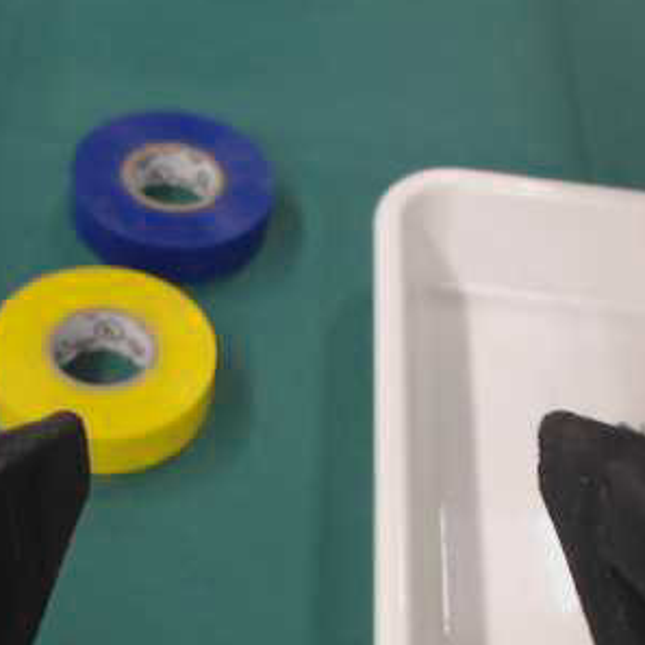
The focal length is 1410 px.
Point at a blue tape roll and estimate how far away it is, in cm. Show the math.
Position in the image: (172, 185)
Opposite edges: (74, 197), (272, 197)
Apparent size = 272 - 74 = 198 px
Physical size ≈ 6.9 cm
Depth = focal length · physical size / apparent size = 1410 · 6.9 / 198 = 49.1 cm
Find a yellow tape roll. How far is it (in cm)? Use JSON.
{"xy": [77, 320], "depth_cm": 45.3}
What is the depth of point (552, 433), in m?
0.155
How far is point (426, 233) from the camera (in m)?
0.494
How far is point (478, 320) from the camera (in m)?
0.504
